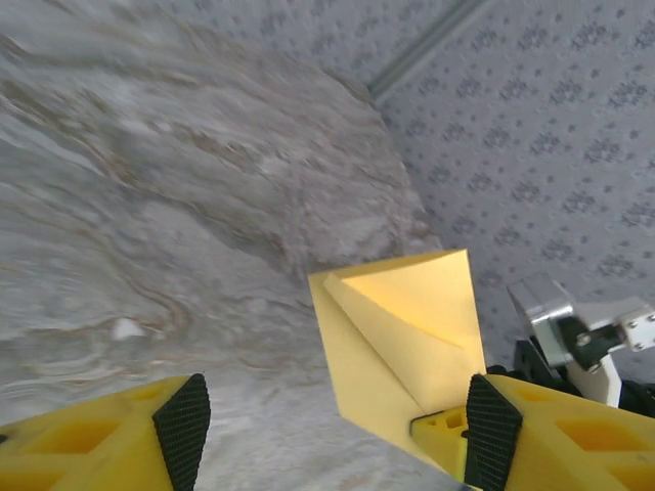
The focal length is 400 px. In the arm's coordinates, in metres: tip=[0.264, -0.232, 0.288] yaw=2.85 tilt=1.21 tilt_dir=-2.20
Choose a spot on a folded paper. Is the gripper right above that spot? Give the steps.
Folded paper: at (405, 338)
Where the gripper would land: (64, 486)
Error right in the picture ≈ 0.108 m
Error up in the picture ≈ 0.067 m
Picture right, in the arm's axes = (cos(yaw), sin(yaw)) = (cos(2.85), sin(2.85)) = (-0.958, 0.287)
Picture up, in the arm's axes = (-sin(yaw), cos(yaw)) = (-0.287, -0.958)
Move = error right × picture right + error up × picture up = 0.108 × (-0.958, 0.287) + 0.067 × (-0.287, -0.958) = (-0.123, -0.033) m
Target = tip + move = (0.264, -0.232) + (-0.123, -0.033) = (0.141, -0.265) m
Length of the move = √((-0.123)² + (-0.033)²) = 0.127 m
Lined up (within 0.02 m)? 0.127 ≥ 0.02, so no
